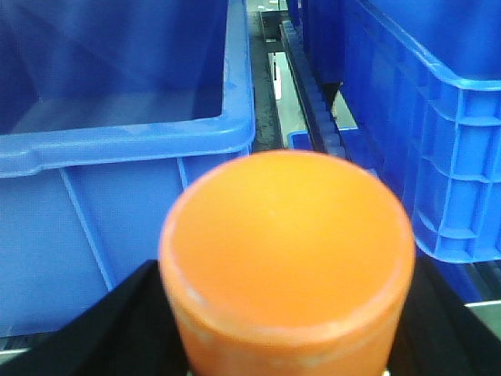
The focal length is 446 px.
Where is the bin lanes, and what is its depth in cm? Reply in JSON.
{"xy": [314, 108], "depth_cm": 63.3}
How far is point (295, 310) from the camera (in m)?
0.069
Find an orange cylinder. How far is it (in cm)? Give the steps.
Location: (286, 252)
Endpoints: (160, 273), (413, 273)
Size in the image = 413 - 160 = 253 px
Real size ~ 4.4 cm
Distance = focal length * real size / size in the image = 446 * 4.4 / 253 = 7.8 cm
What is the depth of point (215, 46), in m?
0.651
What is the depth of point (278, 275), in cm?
7.4
